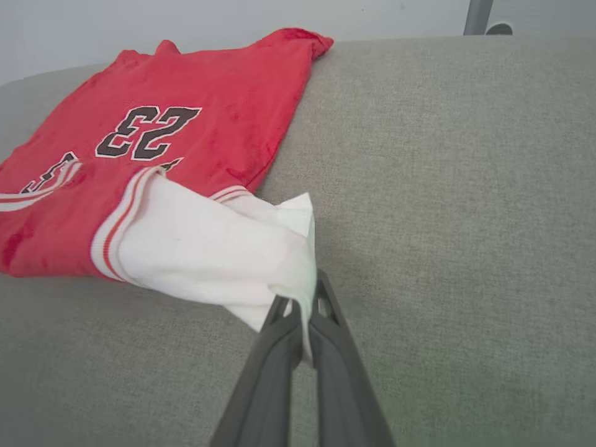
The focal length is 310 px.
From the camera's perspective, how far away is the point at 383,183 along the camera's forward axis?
0.234 meters

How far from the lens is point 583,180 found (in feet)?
0.692

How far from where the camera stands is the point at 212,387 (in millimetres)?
192

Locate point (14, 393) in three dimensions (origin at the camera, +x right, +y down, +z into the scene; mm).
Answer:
(-213, 128, 222)

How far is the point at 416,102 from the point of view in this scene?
0.276 m

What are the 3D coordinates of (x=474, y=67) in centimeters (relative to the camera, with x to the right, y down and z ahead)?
(17.2, -15.1, 29.4)

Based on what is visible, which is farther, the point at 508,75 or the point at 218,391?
the point at 508,75

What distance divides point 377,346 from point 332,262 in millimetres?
59

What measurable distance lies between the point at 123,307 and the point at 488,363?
243 mm

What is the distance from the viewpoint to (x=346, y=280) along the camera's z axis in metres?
0.204

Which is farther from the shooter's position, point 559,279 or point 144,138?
point 144,138

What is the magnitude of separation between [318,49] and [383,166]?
18.5cm

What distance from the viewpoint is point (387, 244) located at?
0.690 ft

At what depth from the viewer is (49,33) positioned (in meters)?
0.663

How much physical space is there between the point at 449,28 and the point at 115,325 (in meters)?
0.625

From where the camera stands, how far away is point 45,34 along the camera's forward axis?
0.665m

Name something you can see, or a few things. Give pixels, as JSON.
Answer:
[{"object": "cloth", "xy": [202, 249]}]

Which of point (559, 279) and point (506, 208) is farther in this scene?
point (506, 208)
